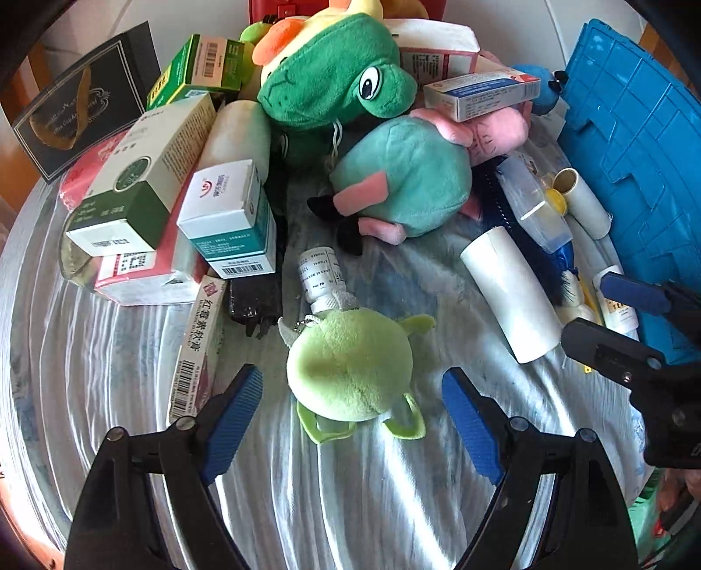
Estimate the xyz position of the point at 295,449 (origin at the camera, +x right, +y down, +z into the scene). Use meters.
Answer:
(-0.034, 0.096, 0.152)

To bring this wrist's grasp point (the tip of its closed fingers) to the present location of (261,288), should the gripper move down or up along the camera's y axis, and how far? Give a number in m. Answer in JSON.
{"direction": "up", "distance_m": 0.041}

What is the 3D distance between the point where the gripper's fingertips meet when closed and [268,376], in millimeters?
66

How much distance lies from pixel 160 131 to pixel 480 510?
373mm

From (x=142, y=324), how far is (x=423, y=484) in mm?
242

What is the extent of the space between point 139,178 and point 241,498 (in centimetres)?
21.3

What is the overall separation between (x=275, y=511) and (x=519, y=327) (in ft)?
0.701

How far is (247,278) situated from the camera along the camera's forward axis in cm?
15.7

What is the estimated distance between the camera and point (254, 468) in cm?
14.3

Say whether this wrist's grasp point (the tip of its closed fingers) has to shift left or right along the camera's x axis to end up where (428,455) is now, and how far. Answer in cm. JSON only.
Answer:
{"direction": "right", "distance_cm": 5.4}

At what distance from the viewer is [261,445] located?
150mm

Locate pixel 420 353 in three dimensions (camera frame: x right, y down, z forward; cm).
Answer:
(4.9, 3.8, 18.2)

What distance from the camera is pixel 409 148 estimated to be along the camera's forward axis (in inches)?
6.17

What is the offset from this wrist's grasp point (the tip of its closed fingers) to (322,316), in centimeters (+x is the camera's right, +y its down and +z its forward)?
(-1.4, -2.6, 1.0)

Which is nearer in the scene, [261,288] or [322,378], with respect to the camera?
[322,378]

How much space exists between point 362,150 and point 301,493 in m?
0.236

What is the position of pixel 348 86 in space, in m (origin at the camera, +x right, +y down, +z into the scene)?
(-0.001, -0.135, 0.133)

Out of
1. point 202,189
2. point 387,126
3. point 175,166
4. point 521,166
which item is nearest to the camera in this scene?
point 202,189

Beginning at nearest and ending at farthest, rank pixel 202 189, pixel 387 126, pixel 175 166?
1. pixel 202 189
2. pixel 175 166
3. pixel 387 126

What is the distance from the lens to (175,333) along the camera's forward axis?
17.0 centimetres

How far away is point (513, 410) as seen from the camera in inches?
6.82

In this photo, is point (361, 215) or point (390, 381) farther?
point (361, 215)

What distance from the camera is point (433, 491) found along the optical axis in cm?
14.7

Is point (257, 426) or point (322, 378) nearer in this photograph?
point (322, 378)

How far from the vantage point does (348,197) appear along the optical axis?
0.173 m

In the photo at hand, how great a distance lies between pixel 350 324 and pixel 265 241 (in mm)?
62

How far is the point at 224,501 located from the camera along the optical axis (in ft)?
0.425
